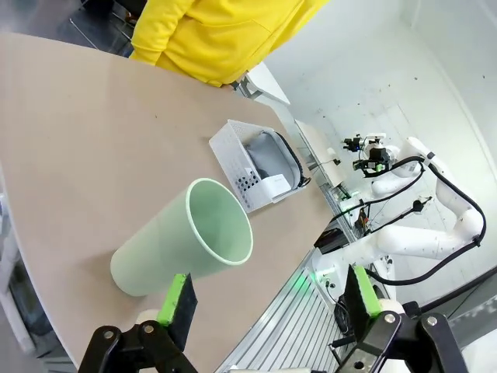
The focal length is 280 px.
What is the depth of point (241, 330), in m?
0.428
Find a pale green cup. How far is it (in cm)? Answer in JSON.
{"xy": [207, 207], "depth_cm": 29.9}
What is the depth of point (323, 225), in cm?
103.1
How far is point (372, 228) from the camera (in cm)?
261.5
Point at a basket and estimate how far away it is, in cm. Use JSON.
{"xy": [228, 141], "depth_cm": 61.5}
